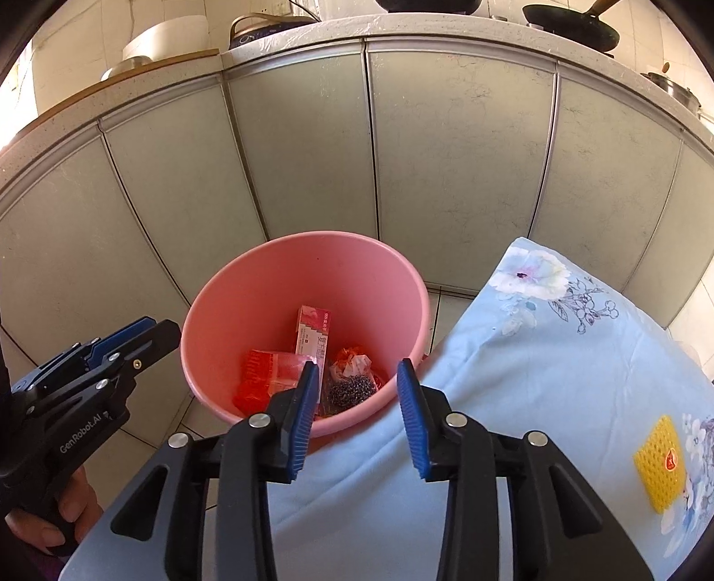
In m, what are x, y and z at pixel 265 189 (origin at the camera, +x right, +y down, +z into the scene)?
(-0.267, -0.297, 0.754)

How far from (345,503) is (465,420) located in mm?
108

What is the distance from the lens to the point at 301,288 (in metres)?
0.35

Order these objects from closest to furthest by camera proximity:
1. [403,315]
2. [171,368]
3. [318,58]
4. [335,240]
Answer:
[403,315]
[335,240]
[318,58]
[171,368]

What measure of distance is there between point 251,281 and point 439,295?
0.66 metres

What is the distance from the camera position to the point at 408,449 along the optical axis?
0.491ft

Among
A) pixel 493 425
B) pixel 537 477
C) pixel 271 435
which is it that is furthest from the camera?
pixel 493 425

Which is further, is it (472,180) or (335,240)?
(472,180)

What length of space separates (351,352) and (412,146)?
0.46 m

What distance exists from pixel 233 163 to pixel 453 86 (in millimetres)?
586

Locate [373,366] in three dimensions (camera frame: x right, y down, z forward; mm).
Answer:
(23, 105, 379)

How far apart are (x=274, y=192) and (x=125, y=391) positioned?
0.75 meters

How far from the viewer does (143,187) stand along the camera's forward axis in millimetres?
416

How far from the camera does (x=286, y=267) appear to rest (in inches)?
12.76

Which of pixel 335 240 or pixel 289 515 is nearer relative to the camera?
pixel 289 515

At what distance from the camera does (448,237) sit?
69.0 cm

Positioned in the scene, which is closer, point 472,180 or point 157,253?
point 157,253

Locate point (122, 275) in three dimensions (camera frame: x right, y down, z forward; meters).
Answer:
(-0.467, -0.033, 0.408)

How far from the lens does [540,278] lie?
228 millimetres

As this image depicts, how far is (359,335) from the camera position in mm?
376

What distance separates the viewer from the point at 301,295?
353 mm

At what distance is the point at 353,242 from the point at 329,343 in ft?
0.54

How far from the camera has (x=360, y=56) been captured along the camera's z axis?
42.7 centimetres
